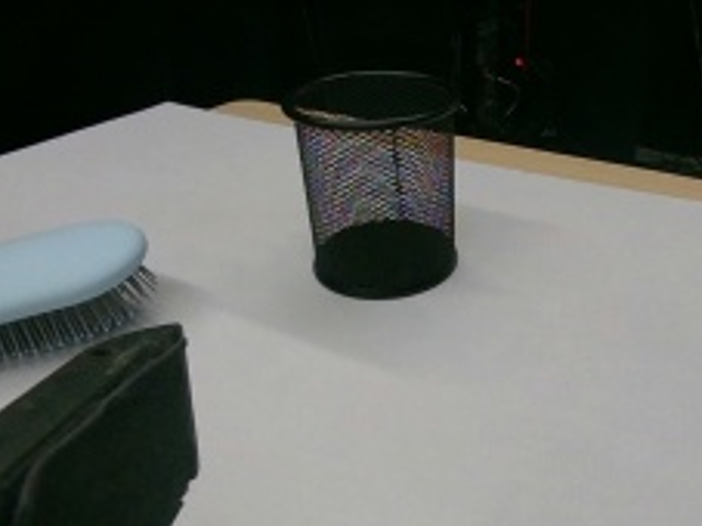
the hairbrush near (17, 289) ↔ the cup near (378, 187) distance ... 0.173 metres
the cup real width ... 0.075 metres
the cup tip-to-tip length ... 0.126 metres
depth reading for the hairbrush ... 0.307 metres
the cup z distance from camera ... 0.325 metres
